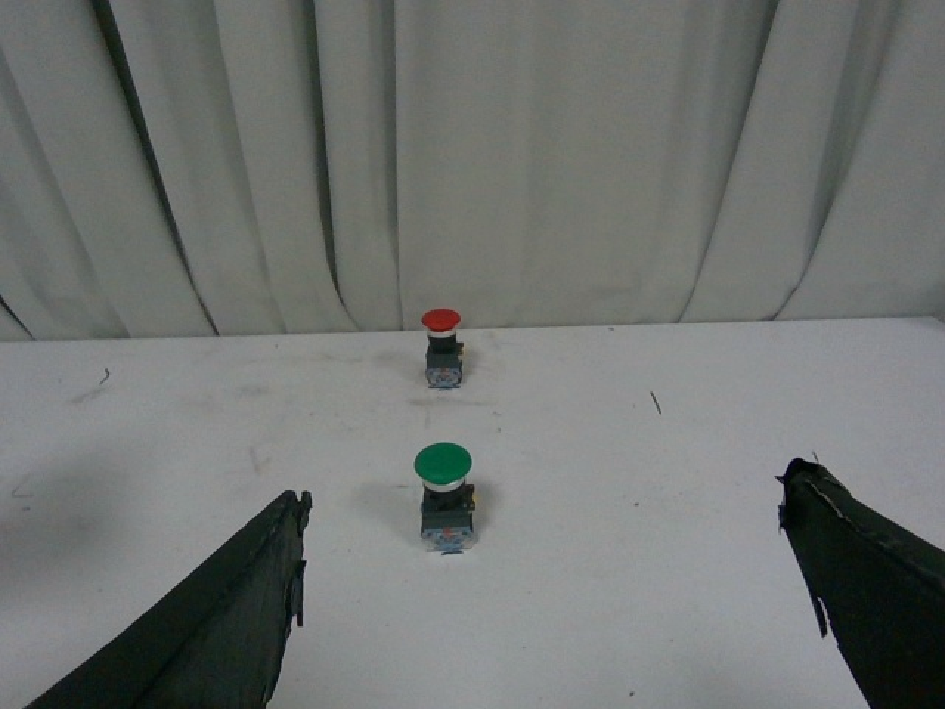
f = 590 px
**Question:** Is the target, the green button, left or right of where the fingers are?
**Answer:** left

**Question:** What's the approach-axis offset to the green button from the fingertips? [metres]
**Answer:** 0.225

